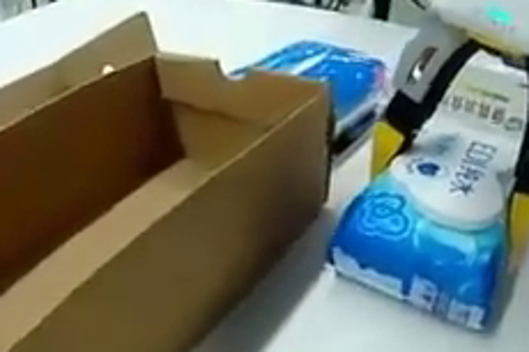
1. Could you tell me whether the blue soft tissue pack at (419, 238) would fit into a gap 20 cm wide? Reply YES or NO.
YES
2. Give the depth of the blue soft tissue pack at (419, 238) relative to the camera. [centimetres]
25.1 cm
